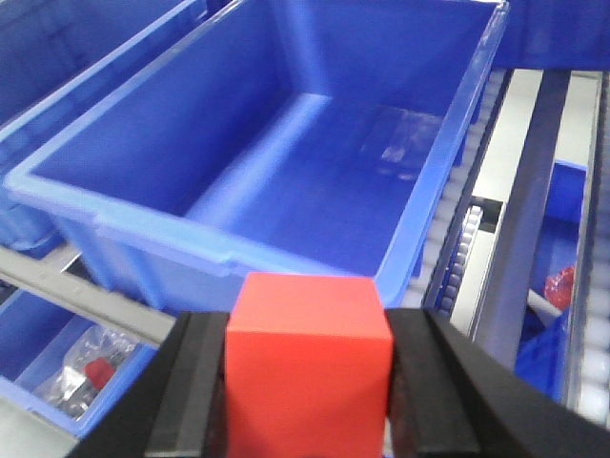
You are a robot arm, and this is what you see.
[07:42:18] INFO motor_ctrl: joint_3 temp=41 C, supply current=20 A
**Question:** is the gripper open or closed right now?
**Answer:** it's closed around something, with its dark fingers on either side.

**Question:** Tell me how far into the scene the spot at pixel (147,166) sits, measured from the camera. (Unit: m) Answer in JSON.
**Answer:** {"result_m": 0.546}

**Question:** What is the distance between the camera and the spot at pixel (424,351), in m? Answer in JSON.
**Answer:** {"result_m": 0.093}

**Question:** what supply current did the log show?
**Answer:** 20 A

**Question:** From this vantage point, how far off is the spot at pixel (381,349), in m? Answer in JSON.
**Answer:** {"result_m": 0.094}

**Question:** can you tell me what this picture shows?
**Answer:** a gripper with dark fingers holds a red block in front of an empty blue bin, with more blue bins and metal rails around it.

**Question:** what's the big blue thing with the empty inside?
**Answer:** an open plastic bin

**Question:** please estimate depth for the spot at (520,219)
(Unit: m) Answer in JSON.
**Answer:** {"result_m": 0.514}

